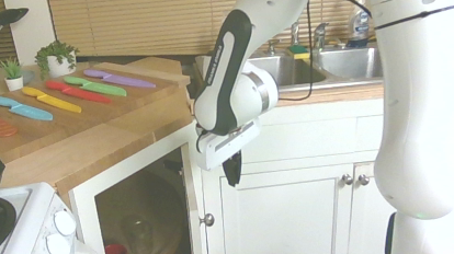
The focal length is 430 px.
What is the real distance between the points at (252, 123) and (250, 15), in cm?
38.9
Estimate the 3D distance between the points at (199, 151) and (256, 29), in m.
0.346
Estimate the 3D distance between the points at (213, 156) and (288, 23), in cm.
36.6
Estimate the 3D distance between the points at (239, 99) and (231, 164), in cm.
26.3
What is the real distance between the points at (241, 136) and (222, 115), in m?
0.238
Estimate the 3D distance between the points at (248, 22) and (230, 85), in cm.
11.9
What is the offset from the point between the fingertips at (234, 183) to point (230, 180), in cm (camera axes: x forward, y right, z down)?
-1.6, -0.9, -1.1
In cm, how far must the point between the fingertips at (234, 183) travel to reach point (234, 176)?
3.3
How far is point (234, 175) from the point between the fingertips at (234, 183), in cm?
3.6
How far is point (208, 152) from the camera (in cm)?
94.9
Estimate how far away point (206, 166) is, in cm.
95.7
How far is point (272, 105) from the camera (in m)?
0.872
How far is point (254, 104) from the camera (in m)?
0.834
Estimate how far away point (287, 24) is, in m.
0.719
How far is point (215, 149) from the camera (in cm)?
96.6
